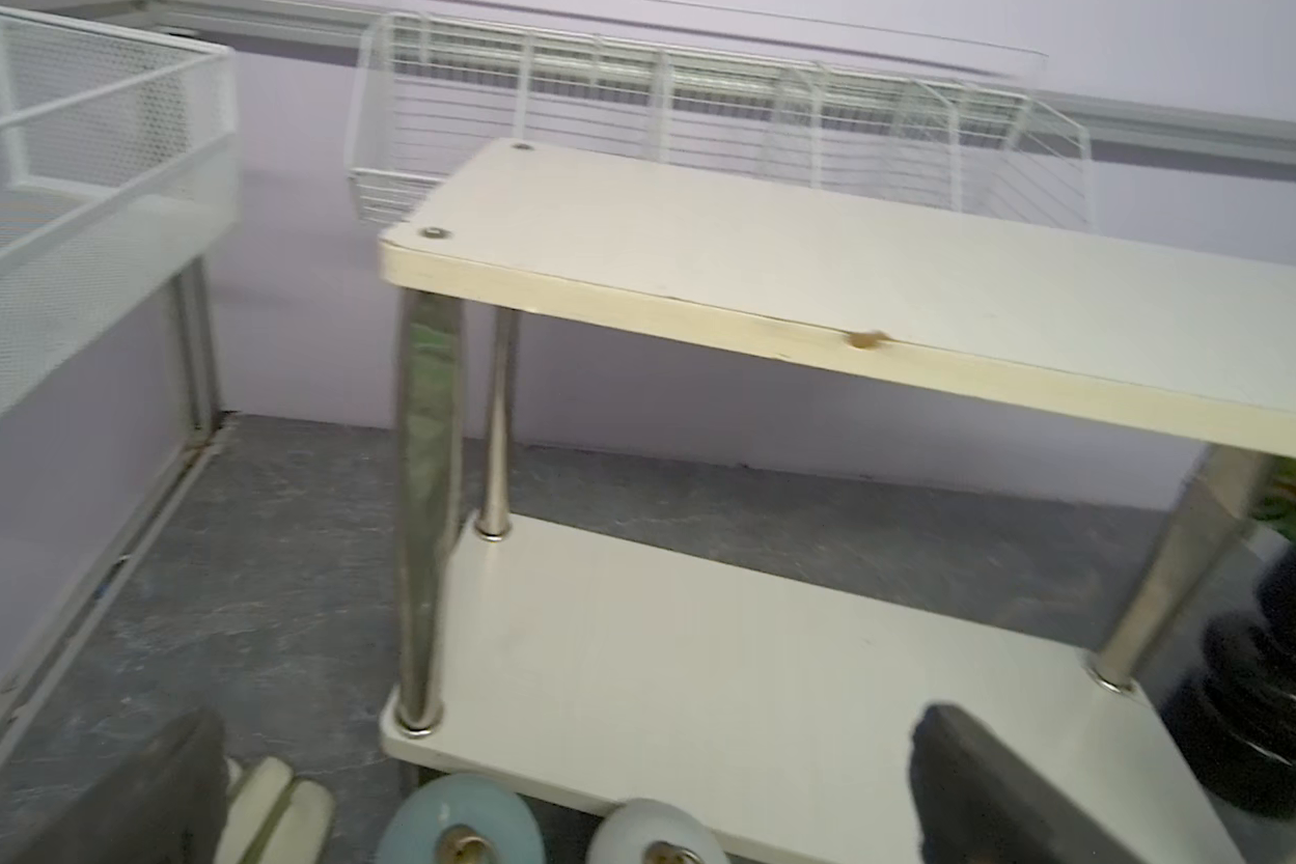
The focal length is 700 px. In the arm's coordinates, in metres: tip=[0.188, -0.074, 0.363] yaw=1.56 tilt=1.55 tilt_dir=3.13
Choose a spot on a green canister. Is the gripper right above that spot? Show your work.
Green canister: pixel (463, 842)
Where the gripper would land: below the image
Gap right in the image ≈ -0.008 m
Gap up in the image ≈ 0.130 m
Image right, in the arm's axes = (cos(yaw), sin(yaw)) = (cos(1.56), sin(1.56)) = (0.011, 1.000)
Image up, in the arm's axes = (-sin(yaw), cos(yaw)) = (-1.000, 0.011)
Move = gap right · image right + gap up · image up = -0.008 · (0.011, 1.000) + 0.130 · (-1.000, 0.011) = (-0.130, -0.007) m
New position = tip + move = (0.188, -0.074) + (-0.130, -0.007) = (0.058, -0.081) m
Distance to move = √((-0.130)² + (-0.007)²) = 0.130 m
Lined up (within 0.02 m)? 0.130 ≥ 0.02, so no
